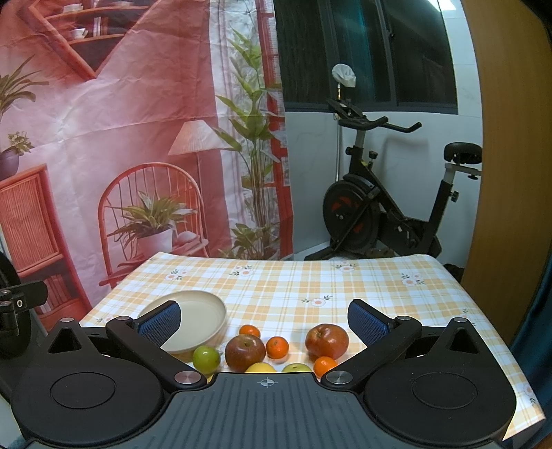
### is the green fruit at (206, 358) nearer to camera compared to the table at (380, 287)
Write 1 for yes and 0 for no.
1

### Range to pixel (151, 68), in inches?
around 26.7 inches

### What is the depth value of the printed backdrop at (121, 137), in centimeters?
around 69.6 centimeters

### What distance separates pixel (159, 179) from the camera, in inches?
around 32.8 inches

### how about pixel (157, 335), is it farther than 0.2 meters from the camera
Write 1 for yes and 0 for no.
0

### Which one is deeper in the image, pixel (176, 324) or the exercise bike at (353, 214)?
the exercise bike at (353, 214)

